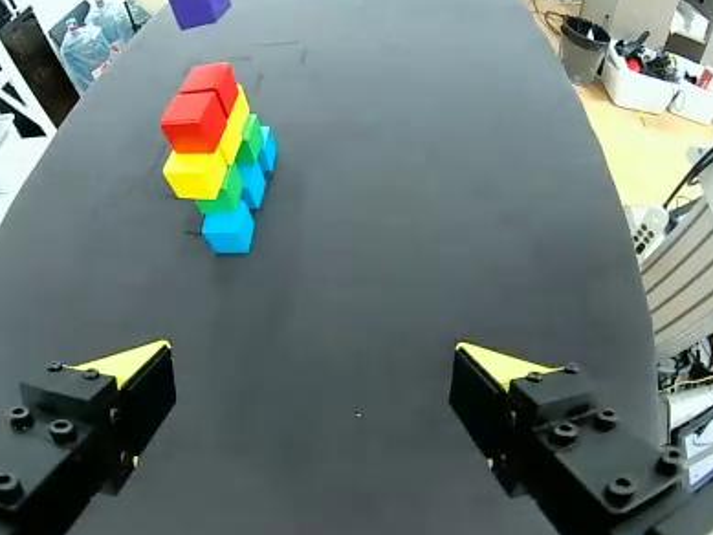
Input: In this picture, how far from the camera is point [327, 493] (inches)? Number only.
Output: 8.4
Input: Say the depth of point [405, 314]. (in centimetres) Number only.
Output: 27.0
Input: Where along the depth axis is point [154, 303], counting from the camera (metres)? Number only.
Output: 0.278
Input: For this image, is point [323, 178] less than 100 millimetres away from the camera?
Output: no
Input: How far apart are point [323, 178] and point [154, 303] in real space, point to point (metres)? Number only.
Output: 0.179
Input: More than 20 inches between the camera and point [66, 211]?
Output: no
